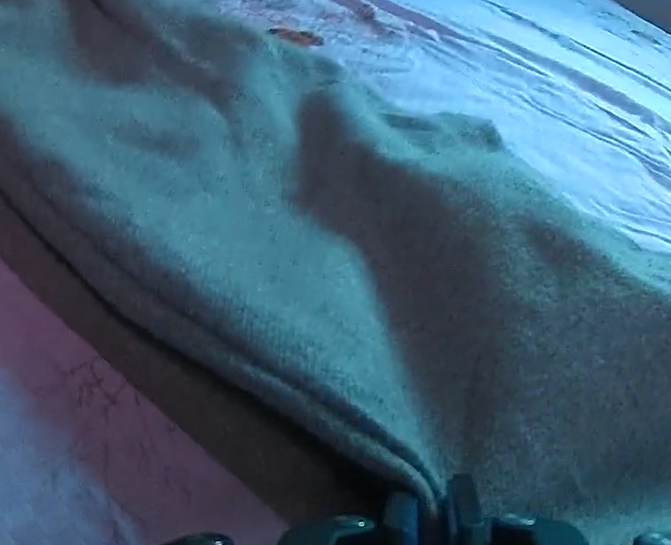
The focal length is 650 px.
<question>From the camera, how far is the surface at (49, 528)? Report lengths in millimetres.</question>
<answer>About 144 millimetres</answer>
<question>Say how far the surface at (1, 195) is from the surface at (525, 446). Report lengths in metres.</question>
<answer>About 0.186 metres</answer>
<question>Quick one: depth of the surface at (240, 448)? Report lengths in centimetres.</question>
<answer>About 15.8 centimetres</answer>
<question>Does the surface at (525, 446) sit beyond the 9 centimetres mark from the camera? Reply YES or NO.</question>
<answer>YES</answer>
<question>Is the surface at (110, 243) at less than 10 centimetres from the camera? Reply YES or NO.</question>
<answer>NO</answer>
